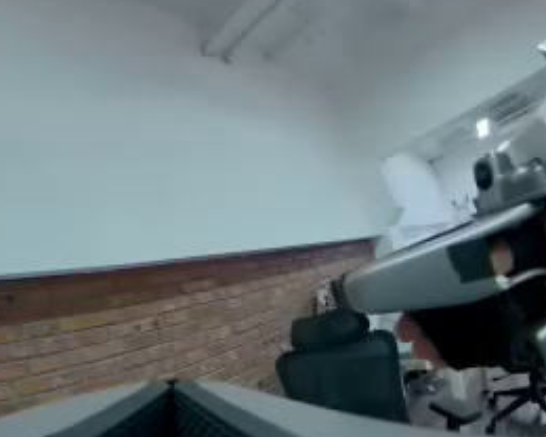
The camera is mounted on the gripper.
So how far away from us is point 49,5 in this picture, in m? Maybe 1.066 metres.
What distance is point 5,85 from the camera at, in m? 0.793 metres or so.
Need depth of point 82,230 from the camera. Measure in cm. Approximately 87.0 centimetres.
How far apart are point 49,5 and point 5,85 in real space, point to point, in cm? approx 60.9 centimetres
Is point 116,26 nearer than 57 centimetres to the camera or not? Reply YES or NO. NO
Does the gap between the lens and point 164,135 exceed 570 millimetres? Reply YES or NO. YES
